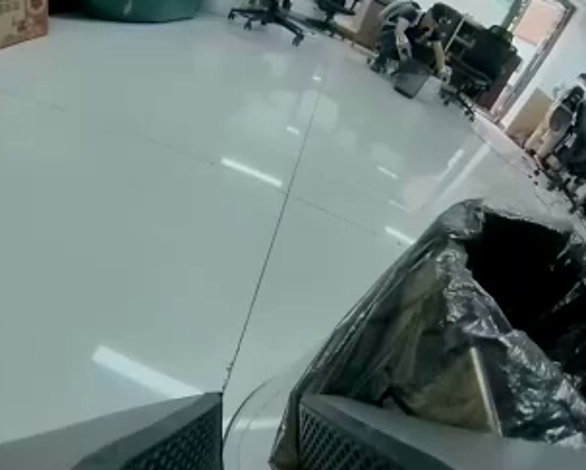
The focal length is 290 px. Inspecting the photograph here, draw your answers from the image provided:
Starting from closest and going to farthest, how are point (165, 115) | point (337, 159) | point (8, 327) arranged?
point (8, 327), point (165, 115), point (337, 159)

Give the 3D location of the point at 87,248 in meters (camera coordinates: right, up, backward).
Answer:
(-0.293, -0.016, -0.358)

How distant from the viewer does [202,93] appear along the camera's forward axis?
853 millimetres

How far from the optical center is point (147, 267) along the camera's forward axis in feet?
1.245

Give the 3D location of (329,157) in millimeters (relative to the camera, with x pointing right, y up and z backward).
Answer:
(109, 226, -845)

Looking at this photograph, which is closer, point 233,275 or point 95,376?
point 95,376

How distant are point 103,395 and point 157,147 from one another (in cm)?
50.0

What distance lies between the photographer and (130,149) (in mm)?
541

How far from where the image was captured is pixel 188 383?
0.298 meters

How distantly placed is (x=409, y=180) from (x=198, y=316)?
0.853m

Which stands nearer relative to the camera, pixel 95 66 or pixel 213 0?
pixel 95 66

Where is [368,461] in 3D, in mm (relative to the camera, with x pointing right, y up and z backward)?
(21, -57, -62)

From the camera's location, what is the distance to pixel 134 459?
0.053 metres

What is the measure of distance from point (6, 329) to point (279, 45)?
2.254m

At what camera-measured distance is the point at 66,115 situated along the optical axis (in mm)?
548

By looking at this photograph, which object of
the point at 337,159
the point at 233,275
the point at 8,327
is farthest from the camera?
the point at 337,159

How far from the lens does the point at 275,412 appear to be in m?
0.313

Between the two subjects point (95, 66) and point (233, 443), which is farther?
point (95, 66)

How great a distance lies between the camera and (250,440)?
0.918 feet

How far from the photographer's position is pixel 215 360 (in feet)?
1.083

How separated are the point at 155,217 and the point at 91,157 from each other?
210 millimetres

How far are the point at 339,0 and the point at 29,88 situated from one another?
15.239ft

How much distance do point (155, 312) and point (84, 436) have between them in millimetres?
315
